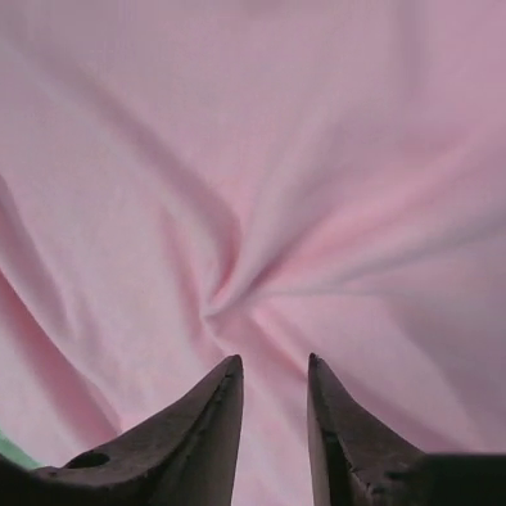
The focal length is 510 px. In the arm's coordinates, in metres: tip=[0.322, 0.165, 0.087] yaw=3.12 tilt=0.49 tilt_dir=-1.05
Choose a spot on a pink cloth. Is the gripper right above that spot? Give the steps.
Pink cloth: pixel (433, 193)
Where the gripper would land: (326, 274)
Error right in the picture ≈ 0.039 m
Error up in the picture ≈ 0.037 m
Picture right, in the arm's axes = (cos(yaw), sin(yaw)) = (cos(3.12), sin(3.12)) = (-1.000, 0.022)
Picture up, in the arm's axes = (-sin(yaw), cos(yaw)) = (-0.022, -1.000)
Move = error right * picture right + error up * picture up = 0.039 * (-1.000, 0.022) + 0.037 * (-0.022, -1.000) = (-0.040, -0.036) m
Target = tip + move = (0.322, 0.165) + (-0.040, -0.036) = (0.282, 0.129) m
Length of the move = sqrt((-0.040)^2 + (-0.036)^2) = 0.054 m
Lined up (within 0.02 m)? 0.054 >= 0.02, so no
